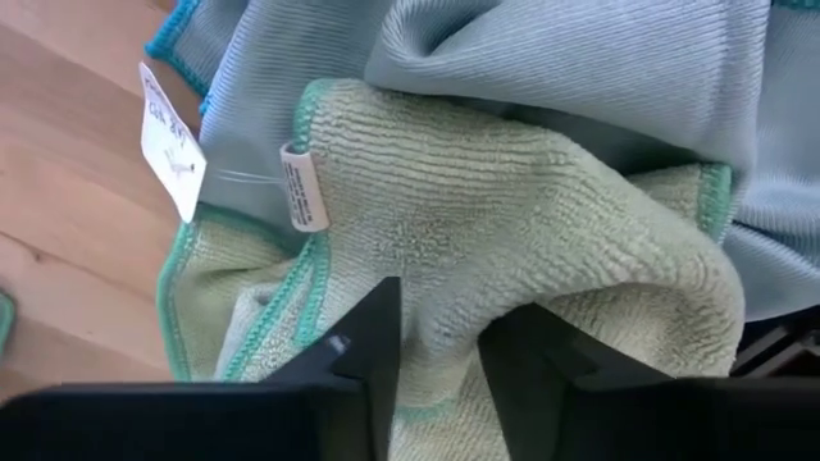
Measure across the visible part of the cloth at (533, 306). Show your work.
Actual size ~ 16.0 cm
Endpoints: (189, 226), (733, 353)
Size in the image = sqrt((733 - 189)**2 + (353 - 226)**2) = 559 px
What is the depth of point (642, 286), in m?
0.09
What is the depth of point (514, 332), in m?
0.08
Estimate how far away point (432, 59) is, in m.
0.09
